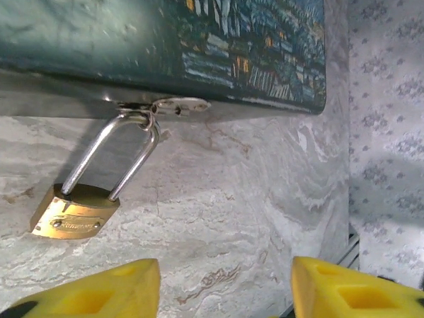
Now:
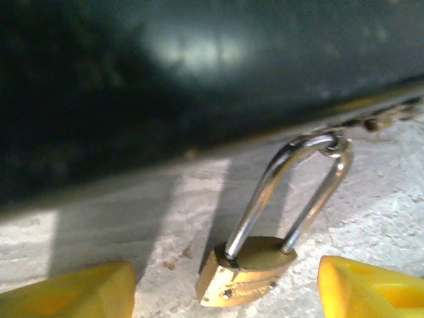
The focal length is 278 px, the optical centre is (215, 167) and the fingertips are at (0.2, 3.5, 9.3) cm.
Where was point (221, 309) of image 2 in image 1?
[51, 243]
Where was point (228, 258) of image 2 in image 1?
[64, 192]
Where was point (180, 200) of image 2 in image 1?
[33, 148]
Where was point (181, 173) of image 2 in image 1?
[39, 127]
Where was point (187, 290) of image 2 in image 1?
[22, 222]
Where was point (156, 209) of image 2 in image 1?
[8, 151]
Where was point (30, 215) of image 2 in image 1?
out of view
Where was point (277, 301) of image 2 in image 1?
[103, 247]
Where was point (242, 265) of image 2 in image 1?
[74, 200]
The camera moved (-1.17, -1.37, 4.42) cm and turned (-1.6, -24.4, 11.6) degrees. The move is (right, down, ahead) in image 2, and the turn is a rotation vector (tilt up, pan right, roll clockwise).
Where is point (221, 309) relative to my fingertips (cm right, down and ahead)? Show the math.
Same point in image 1: (51, 243)
Lens distortion: small
Without the rotation = (51, 243) rotated by (1.6, 24.4, -11.6) degrees = (200, 242)
Parallax in y = 242 - 309 = -67 px
Pixels from centre = 242 - 167 = 75 px
Depth = (focal length * move down - pixels from centre * move ahead) / parallax = (278 * (-1.37) - 75 * 4.42) / (-67) = (-380.86 - 331.5) / (-67) = -712.36 / (-67) = 10.6 cm
Right of the camera = (x - centre x) * depth / focal length = (221 - 215) * 10.6 / 278 = 0.2 cm
Down from the camera = (y - centre y) * depth / focal length = (309 - 167) * 10.6 / 278 = 5.4 cm
Offset = (right, down, depth) - fingertips = (0.2, 5.4, 10.6) - (0.2, 3.5, 9.3) = (0.0, 1.9, 1.3) cm
If I closed now, would that point be between the fingertips? no
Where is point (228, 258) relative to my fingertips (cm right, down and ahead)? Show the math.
Same point in image 1: (64, 192)
Lens distortion: small
Without the rotation = (64, 192) rotated by (1.6, 24.4, -11.6) degrees = (201, 197)
Parallax in y = 197 - 258 = -61 px
Pixels from centre = 197 - 167 = 30 px
Depth = (focal length * move down - pixels from centre * move ahead) / parallax = (278 * (-1.37) - 30 * 4.42) / (-61) = (-380.86 - 132.6) / (-61) = -513.46 / (-61) = 8.4 cm
Right of the camera = (x - centre x) * depth / focal length = (228 - 215) * 8.4 / 278 = 0.4 cm
Down from the camera = (y - centre y) * depth / focal length = (258 - 167) * 8.4 / 278 = 2.7 cm
Offset = (right, down, depth) - fingertips = (0.4, 2.7, 8.4) - (0.2, 3.5, 9.3) = (0.2, -0.8, -0.9) cm
If I closed now, would that point be between the fingertips? maybe
